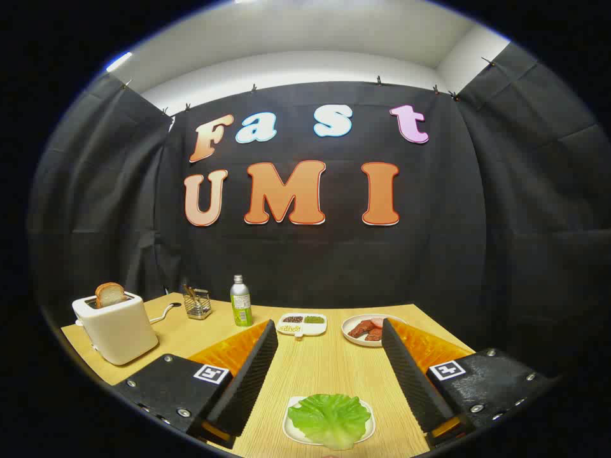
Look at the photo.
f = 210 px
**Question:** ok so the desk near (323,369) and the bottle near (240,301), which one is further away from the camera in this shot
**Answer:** bottle

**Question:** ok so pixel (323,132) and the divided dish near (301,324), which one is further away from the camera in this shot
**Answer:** pixel (323,132)

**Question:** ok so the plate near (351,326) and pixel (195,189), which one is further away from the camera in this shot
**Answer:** pixel (195,189)

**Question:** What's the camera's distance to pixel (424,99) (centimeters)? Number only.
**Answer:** 78.6

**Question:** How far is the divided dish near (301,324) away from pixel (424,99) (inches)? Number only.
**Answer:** 53.9

